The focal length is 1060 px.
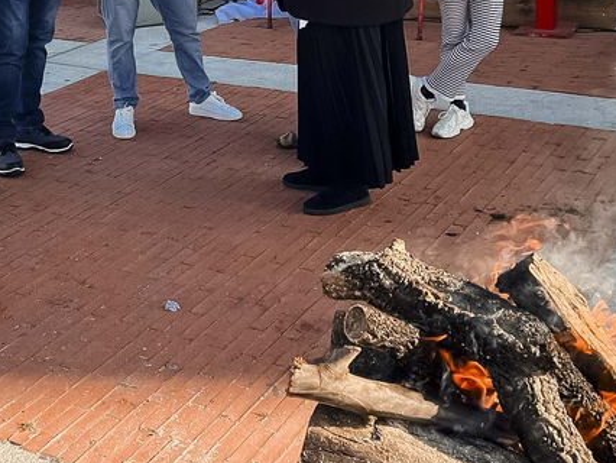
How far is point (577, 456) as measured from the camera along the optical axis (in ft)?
6.80

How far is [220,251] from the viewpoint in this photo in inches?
177

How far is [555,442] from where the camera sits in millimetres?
2078

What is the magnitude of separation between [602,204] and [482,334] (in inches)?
116

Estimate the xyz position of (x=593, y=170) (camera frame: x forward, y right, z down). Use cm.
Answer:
(539, 139, -31)

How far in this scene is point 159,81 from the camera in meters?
7.04

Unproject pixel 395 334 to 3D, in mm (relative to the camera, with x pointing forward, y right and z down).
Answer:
(2256, 176, 209)

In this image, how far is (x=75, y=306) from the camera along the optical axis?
4018 mm

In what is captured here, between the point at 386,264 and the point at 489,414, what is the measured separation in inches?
14.2

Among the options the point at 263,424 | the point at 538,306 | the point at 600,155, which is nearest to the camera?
the point at 538,306

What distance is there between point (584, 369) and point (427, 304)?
340 millimetres

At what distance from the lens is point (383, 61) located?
4667 millimetres

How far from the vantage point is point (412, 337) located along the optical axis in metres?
2.28

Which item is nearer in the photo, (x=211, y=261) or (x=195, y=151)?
(x=211, y=261)

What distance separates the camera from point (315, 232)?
469 centimetres

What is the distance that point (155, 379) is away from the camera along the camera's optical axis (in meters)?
3.55

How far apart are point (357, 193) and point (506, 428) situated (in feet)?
8.91

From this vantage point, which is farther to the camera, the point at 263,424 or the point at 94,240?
the point at 94,240

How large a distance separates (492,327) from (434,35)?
246 inches

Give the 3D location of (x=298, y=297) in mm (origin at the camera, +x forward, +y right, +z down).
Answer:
(4120, -40, 247)

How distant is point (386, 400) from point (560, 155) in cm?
368

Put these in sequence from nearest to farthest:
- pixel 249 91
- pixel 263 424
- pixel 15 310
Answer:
pixel 263 424 → pixel 15 310 → pixel 249 91
